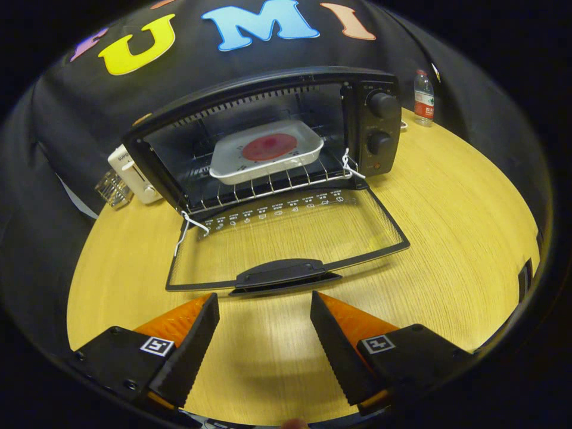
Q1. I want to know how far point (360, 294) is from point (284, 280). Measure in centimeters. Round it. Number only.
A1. 8

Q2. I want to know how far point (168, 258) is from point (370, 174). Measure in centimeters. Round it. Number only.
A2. 31

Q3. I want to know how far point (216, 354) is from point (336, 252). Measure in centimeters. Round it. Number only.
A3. 18

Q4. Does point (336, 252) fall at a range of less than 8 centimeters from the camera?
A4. No

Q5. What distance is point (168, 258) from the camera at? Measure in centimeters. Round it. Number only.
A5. 22

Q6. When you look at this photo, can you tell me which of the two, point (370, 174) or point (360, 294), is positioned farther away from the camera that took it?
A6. point (370, 174)

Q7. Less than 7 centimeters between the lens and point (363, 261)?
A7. No

